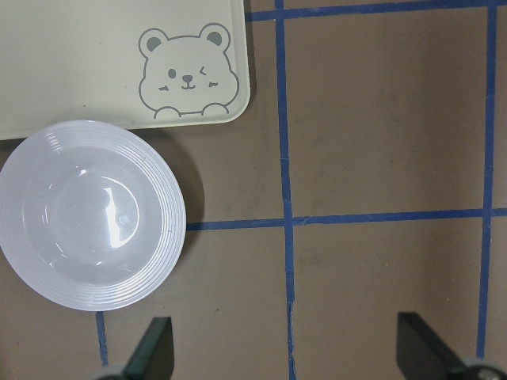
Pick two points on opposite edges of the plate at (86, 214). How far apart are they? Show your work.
Physical size ≈ 22.3 cm
Edges: (93, 121), (93, 311)
Size in pixels = 311 - 121 = 190 px
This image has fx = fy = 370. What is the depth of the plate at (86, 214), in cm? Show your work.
Distance from the camera = focal length · physical size / size in pixels = 370 · 22.3 / 190 = 43.4 cm
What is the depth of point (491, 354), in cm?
46.6
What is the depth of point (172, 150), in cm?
43.7
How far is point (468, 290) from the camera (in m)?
0.453
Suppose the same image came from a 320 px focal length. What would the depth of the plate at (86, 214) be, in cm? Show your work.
Distance from the camera = focal length · physical size / size in pixels = 320 · 22.3 / 190 = 37.6 cm
